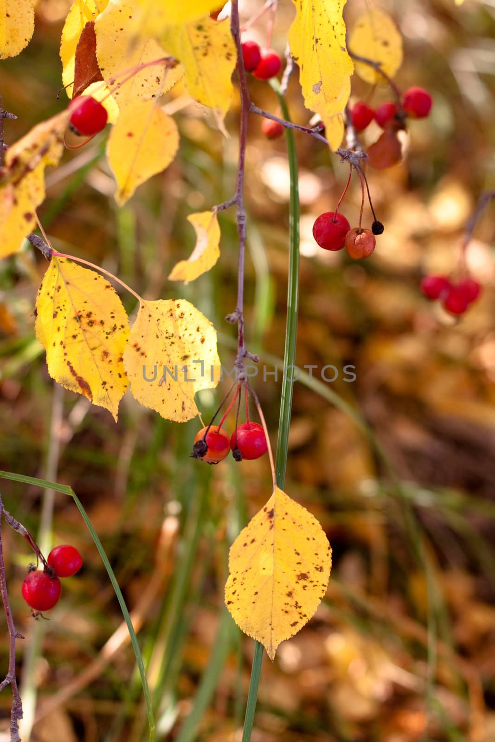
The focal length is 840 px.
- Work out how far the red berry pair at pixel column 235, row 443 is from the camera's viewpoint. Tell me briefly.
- 9.8 inches, roughly.
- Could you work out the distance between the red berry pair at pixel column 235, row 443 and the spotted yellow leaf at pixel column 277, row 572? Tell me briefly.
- My estimate is 1.6 inches.
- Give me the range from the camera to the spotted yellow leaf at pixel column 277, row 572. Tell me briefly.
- I'd say 9.0 inches.
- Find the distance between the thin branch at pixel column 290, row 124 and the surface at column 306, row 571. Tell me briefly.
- Close to 4.9 inches.
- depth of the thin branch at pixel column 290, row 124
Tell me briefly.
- The thin branch at pixel column 290, row 124 sits about 9.4 inches away.
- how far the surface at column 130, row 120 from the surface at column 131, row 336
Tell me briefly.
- About 2.2 inches, straight-line.
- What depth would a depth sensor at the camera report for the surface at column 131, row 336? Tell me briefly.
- Approximately 8.8 inches.
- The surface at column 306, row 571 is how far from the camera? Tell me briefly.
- 8.9 inches or so.
